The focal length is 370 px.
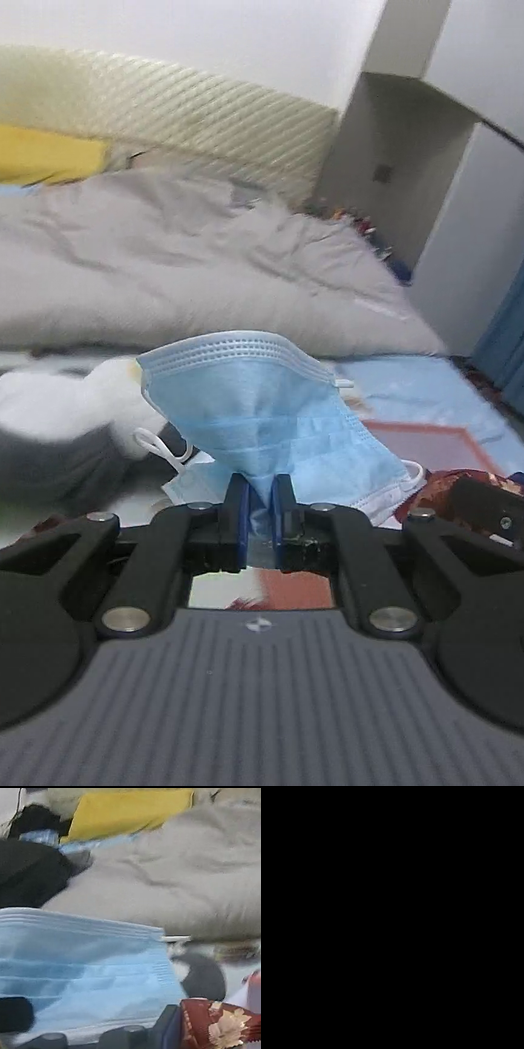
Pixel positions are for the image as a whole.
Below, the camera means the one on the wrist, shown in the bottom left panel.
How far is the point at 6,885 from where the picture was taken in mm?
928

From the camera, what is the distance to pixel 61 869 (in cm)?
110.4

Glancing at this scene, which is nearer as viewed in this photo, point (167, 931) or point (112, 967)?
point (112, 967)

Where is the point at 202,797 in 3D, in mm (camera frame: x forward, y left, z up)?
(1914, -373, 662)

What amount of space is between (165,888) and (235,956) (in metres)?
0.287

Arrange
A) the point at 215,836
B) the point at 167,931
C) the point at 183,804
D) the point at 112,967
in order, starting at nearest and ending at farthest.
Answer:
the point at 112,967
the point at 167,931
the point at 215,836
the point at 183,804

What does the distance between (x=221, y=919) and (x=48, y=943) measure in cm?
56.0

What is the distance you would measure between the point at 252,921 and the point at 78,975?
1.870 feet

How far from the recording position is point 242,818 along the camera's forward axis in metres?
1.170

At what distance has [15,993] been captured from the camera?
0.201m

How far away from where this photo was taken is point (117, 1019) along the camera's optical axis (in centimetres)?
19.9

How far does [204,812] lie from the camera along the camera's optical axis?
4.009 ft

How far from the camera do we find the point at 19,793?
221.9cm

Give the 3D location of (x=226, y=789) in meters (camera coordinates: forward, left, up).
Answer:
(1.858, -0.496, 0.703)

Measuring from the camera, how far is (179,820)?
1287mm

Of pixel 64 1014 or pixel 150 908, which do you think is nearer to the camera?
pixel 64 1014

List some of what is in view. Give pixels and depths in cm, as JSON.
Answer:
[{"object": "small red floral packet", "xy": [215, 1032], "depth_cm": 13.2}, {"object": "yellow pillow", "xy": [131, 811], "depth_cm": 184.1}, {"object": "mask", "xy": [76, 965], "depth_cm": 22.6}]

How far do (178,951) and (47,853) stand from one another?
67.6 cm
